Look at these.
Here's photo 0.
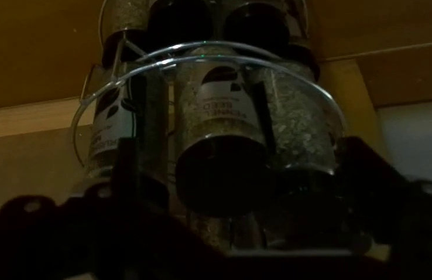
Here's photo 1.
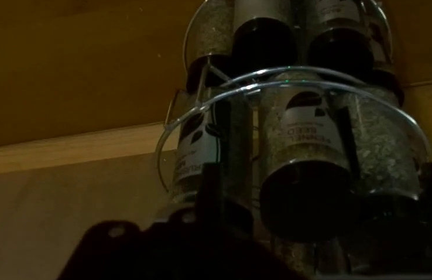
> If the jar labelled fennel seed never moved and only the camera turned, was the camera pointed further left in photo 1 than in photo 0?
yes
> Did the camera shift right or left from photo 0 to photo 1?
left
